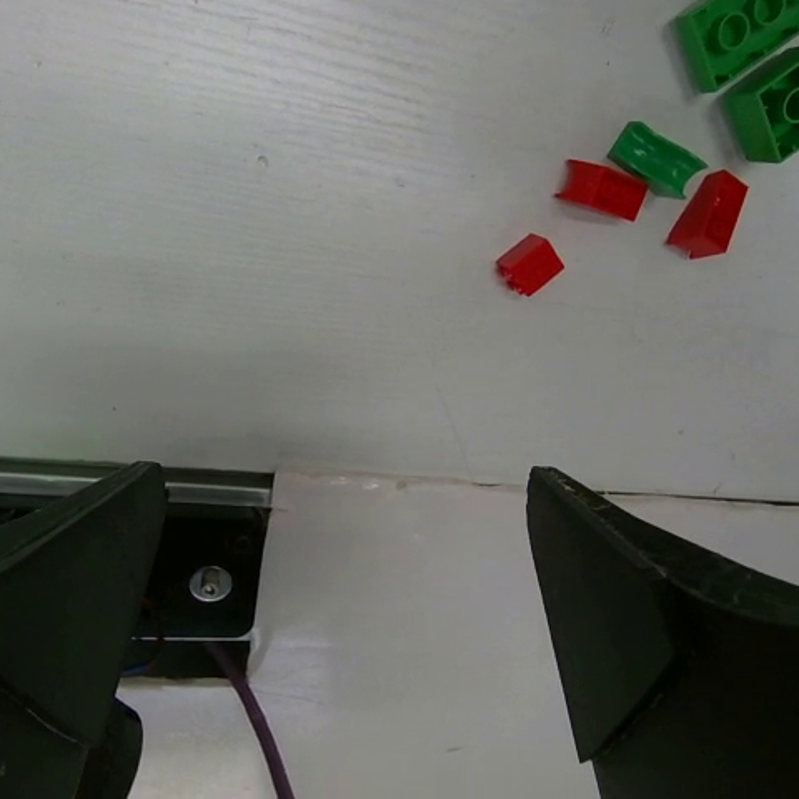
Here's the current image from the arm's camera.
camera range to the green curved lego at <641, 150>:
26.4 centimeters.
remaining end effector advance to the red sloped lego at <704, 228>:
15.1 centimeters.
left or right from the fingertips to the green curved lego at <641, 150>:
Right.
